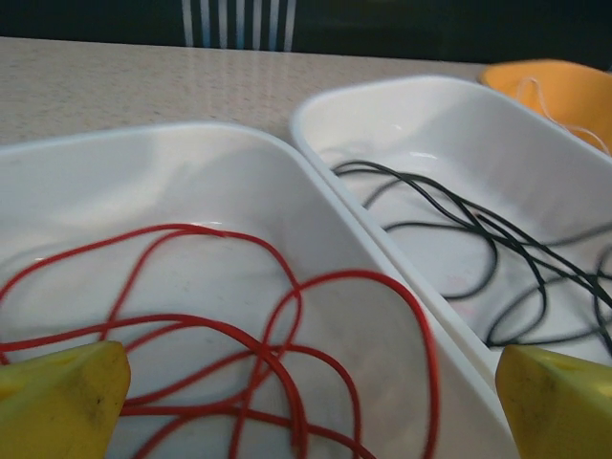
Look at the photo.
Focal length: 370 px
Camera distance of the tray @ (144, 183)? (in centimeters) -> 19.2 centimetres
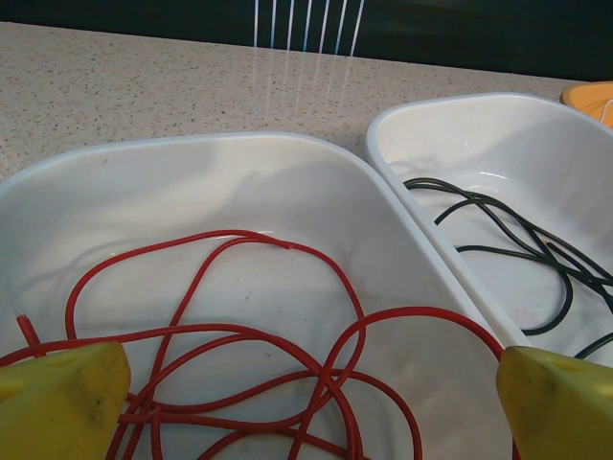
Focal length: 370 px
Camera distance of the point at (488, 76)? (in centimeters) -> 43.8 centimetres
